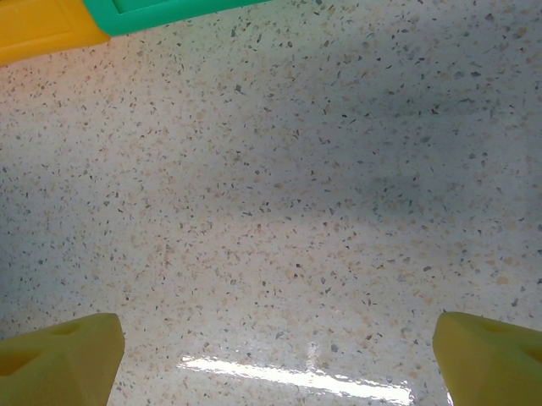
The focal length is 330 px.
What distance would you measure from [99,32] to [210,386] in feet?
0.658

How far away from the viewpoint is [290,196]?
17.1 centimetres

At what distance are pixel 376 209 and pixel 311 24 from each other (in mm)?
99

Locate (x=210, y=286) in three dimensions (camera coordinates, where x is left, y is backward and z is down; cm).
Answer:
(3.5, -18.6, 4.5)

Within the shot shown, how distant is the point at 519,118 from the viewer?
0.457 feet

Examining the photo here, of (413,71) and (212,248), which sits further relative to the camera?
(212,248)

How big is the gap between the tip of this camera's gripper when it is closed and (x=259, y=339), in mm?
91

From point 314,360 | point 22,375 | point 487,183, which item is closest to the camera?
point 22,375

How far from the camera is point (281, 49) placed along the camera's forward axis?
173 mm

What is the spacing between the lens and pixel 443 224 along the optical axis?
5.84 inches

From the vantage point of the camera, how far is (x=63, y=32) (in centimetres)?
17.6

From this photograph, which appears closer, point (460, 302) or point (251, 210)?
point (460, 302)

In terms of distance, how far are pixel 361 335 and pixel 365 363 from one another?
1.3 centimetres

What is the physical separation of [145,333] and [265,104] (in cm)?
15.3

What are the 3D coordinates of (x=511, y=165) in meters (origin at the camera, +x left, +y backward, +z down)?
(-0.102, -0.140, -0.018)

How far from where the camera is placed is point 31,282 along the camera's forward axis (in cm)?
23.1

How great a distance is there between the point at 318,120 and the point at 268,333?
114mm

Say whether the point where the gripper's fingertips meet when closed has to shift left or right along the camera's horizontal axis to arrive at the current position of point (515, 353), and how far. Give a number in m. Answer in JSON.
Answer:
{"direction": "right", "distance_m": 0.047}

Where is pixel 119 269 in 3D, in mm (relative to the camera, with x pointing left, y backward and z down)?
(95, -206, 39)

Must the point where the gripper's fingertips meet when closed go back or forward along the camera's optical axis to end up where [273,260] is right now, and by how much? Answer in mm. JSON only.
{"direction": "forward", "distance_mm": 81}

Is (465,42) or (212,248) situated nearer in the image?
(465,42)

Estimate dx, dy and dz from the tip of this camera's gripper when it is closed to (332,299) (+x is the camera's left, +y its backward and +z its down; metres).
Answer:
(-0.028, -0.071, 0.012)

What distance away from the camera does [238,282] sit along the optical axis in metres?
0.180

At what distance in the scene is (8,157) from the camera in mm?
238

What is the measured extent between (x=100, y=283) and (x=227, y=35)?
0.558ft

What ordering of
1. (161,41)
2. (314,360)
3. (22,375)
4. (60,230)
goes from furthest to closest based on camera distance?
(60,230) → (161,41) → (314,360) → (22,375)

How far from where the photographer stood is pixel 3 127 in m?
0.240
